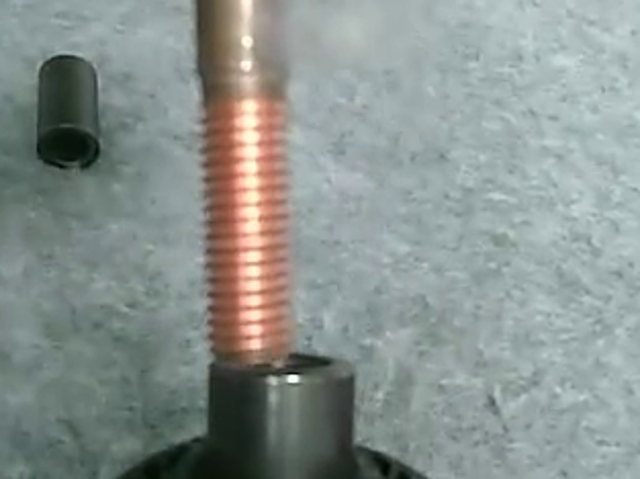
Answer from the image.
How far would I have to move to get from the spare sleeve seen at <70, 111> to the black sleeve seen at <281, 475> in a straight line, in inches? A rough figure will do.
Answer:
about 7 in
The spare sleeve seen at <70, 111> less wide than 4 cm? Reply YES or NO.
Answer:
YES
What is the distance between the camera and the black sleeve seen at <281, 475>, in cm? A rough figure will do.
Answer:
about 11 cm
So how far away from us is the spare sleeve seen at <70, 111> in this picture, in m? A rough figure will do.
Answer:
about 0.26 m
